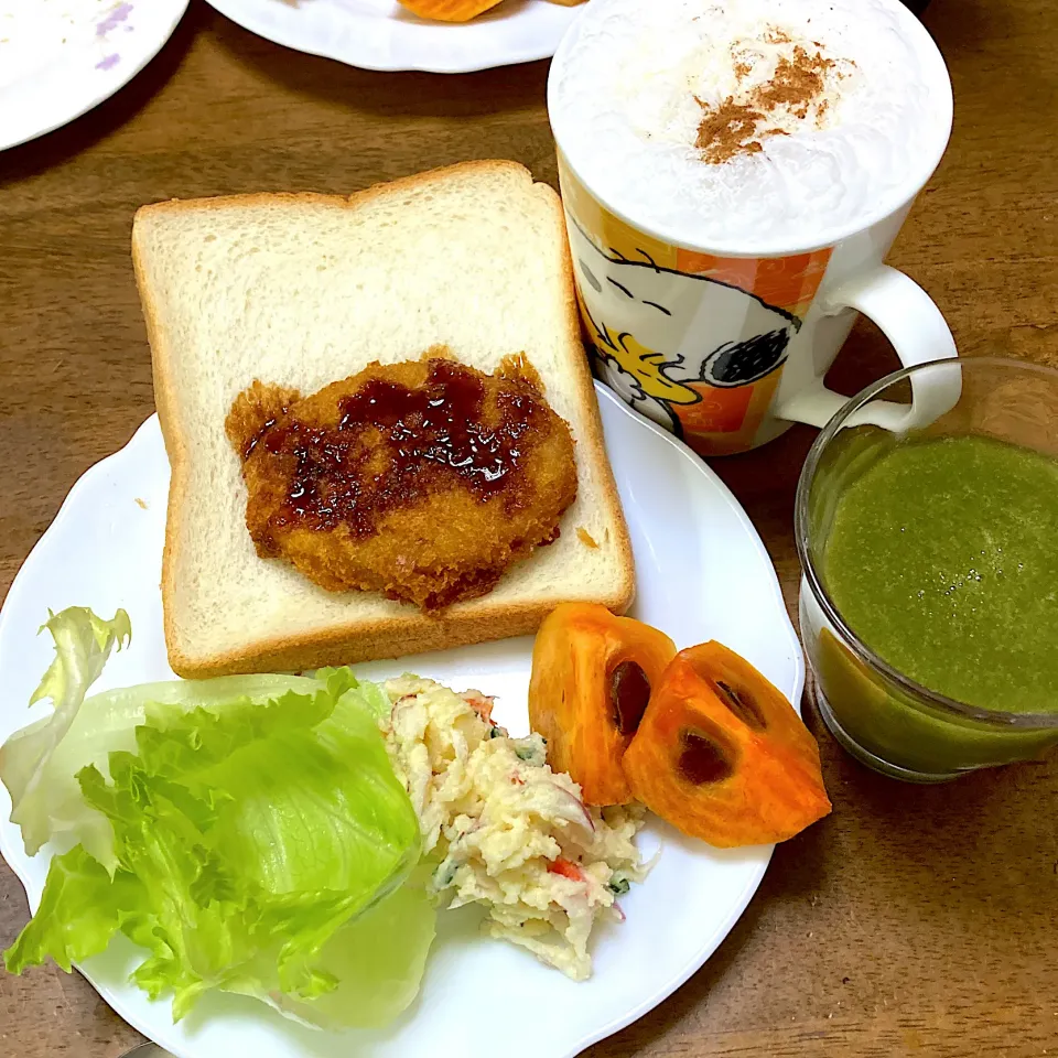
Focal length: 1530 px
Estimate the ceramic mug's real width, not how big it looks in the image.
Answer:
Roughly 0.115 meters.
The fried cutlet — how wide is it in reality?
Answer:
Approximately 0.084 meters.
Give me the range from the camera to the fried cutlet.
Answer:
Roughly 0.389 meters.
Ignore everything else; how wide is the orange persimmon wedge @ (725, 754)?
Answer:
Looks like 0.041 meters.
